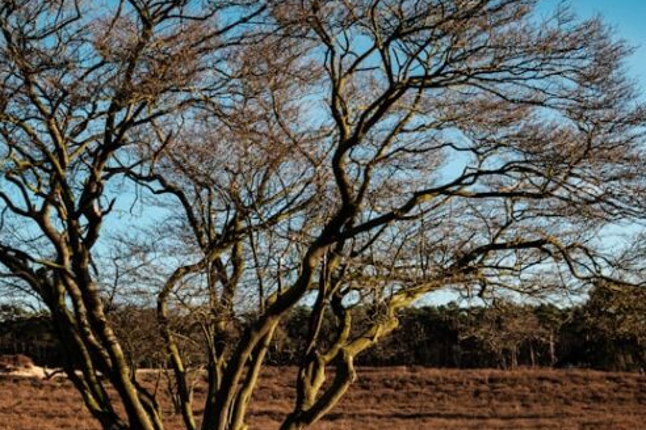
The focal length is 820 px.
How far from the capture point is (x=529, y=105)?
1090cm

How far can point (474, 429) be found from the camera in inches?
1394

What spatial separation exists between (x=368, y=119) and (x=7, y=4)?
15.7ft

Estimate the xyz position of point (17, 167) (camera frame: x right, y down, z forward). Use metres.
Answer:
(-3.87, -0.62, 9.98)

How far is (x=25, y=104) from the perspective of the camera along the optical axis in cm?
952

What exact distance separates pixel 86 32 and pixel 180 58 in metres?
1.32

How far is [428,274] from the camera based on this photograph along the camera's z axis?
1182cm

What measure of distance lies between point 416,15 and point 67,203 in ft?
16.4

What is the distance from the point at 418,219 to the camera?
1183cm

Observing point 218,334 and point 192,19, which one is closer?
point 192,19

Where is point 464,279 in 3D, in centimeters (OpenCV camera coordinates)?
(195, 92, 1187)

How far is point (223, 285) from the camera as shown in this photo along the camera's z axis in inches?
461

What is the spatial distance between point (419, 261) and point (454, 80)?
274 cm

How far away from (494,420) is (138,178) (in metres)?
32.0

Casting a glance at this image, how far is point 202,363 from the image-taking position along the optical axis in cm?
1199

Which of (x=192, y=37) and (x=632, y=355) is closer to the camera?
(x=192, y=37)

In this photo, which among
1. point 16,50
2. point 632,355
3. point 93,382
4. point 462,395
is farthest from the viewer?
point 632,355

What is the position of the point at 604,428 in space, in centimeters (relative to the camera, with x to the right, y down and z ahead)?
(1127, 869, 3472)

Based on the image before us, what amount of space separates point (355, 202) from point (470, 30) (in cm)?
252

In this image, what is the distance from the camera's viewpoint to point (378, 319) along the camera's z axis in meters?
11.8

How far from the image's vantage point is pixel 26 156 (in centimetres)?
995

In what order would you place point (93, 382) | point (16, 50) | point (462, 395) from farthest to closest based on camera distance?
point (462, 395), point (93, 382), point (16, 50)
